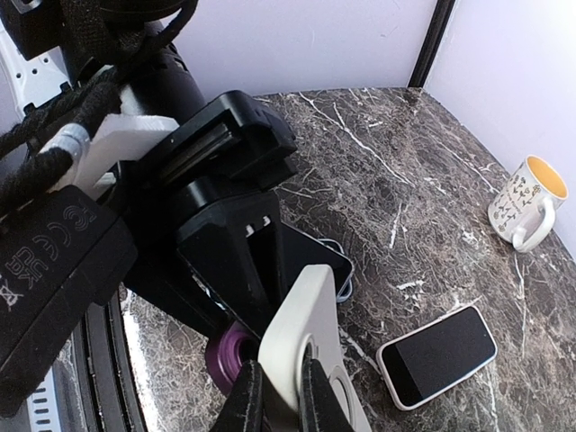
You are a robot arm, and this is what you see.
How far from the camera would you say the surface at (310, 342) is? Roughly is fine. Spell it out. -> Nine centimetres.
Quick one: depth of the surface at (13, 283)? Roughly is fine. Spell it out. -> Four centimetres.
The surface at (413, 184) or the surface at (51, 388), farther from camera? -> The surface at (413, 184).
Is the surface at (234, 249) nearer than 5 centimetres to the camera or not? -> No.
